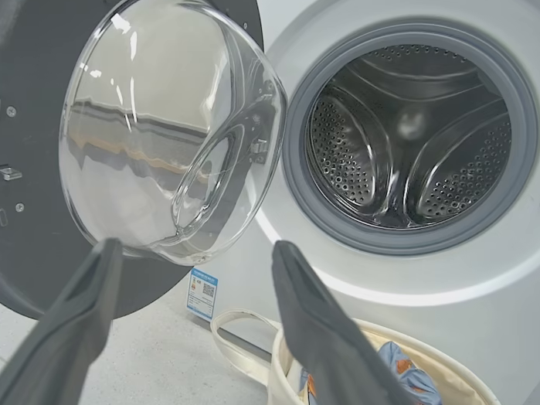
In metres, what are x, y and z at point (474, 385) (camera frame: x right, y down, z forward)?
(0.283, 0.255, 0.559)

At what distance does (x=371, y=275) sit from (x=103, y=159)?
491 mm

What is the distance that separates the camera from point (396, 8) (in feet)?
1.73

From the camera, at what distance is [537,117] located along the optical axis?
20.11 inches

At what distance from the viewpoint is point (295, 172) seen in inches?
25.99

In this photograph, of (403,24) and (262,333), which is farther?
(262,333)

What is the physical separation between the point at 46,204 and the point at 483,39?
537 mm

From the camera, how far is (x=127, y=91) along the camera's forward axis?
324mm

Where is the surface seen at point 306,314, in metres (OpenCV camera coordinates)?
(0.007, 0.023, 0.079)

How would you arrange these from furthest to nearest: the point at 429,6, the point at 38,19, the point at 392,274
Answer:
the point at 392,274
the point at 429,6
the point at 38,19

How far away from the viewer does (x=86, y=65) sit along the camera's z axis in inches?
11.53

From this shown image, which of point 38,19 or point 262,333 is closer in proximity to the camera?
point 38,19

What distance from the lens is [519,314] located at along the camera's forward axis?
1.861 feet

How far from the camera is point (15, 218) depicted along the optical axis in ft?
0.90

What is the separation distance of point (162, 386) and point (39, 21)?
636mm

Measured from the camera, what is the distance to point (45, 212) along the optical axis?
300 millimetres

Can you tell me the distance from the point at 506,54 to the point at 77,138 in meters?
0.51

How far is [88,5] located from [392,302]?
587mm

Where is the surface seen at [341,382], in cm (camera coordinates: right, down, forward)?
(1.2, 3.2, 6.8)

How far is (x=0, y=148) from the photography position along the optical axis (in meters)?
0.25

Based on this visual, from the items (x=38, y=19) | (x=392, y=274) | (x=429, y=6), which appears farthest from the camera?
(x=392, y=274)

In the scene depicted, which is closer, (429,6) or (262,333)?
(429,6)
